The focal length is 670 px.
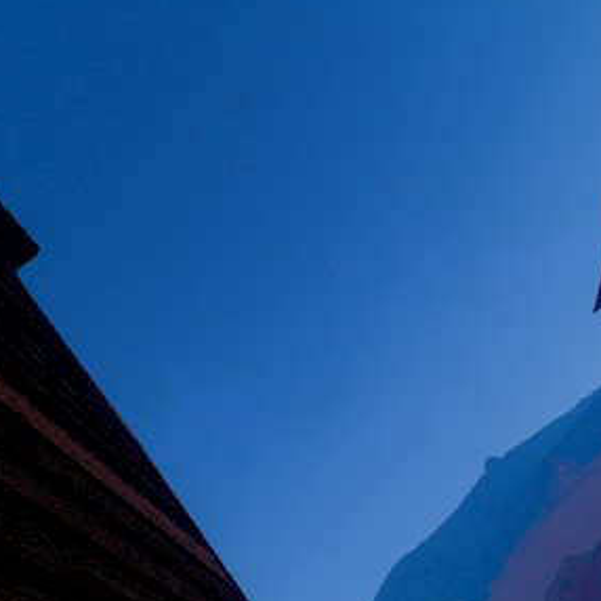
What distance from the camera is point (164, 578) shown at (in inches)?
85.9

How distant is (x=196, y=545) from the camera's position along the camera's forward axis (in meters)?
3.33

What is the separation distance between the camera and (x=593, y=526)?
7053 centimetres

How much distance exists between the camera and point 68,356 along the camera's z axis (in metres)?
4.41
